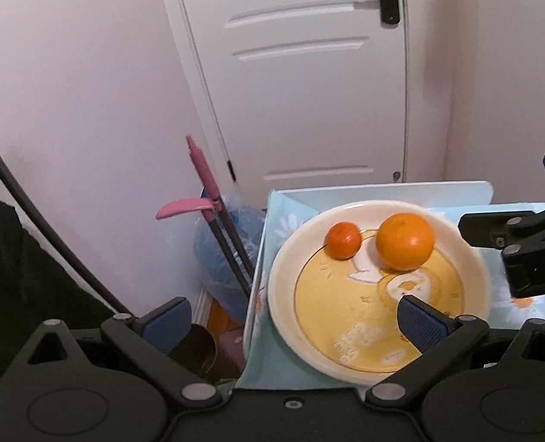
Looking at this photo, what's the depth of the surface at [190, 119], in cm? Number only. 119.7
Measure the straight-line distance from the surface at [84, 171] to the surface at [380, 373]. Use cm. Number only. 71.5
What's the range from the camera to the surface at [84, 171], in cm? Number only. 65.1
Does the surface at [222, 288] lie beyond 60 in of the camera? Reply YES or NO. NO
